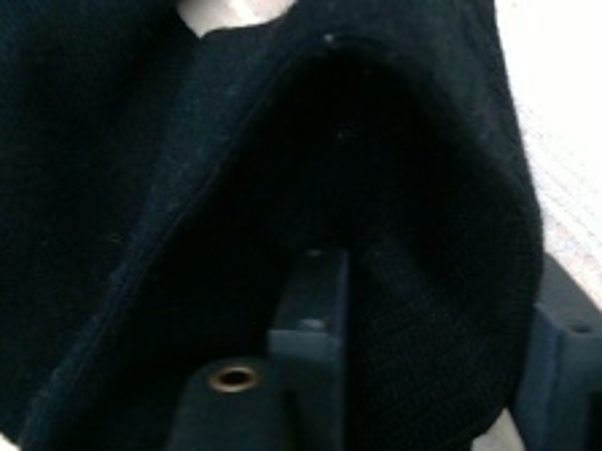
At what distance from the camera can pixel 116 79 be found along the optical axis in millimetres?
103

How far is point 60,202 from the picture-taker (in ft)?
0.327

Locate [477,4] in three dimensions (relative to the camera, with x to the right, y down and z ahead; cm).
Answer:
(3.2, -4.0, 10.4)

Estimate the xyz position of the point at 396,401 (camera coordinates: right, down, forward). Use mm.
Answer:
(13, 25, 80)

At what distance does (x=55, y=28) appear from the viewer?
0.099 meters

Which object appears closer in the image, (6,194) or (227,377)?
(227,377)

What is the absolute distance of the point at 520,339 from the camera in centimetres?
7.7

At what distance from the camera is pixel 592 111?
10.8 centimetres

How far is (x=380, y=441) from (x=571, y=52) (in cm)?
8.2

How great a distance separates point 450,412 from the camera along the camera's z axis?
0.079 meters

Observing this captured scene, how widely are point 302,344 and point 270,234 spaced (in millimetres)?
29

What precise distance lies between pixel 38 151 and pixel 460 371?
2.91 inches

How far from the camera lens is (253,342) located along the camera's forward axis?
92 mm

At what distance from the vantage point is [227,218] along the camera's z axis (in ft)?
0.309

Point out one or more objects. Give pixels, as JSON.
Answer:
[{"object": "sock", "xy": [208, 199]}]

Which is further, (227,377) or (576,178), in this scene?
(576,178)

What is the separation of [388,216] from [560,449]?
0.135 feet
